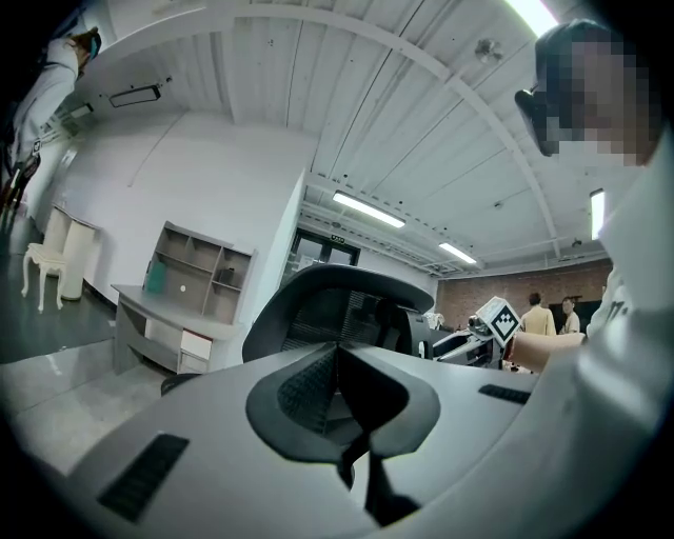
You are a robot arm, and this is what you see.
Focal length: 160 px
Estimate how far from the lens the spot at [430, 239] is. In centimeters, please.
301.4 cm.

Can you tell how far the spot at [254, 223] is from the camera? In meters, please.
1.278 m.

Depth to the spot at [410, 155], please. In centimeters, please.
158.7 cm.

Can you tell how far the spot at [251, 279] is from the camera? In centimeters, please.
120.3 cm.

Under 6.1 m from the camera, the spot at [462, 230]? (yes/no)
Yes.

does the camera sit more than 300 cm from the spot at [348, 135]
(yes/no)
No.

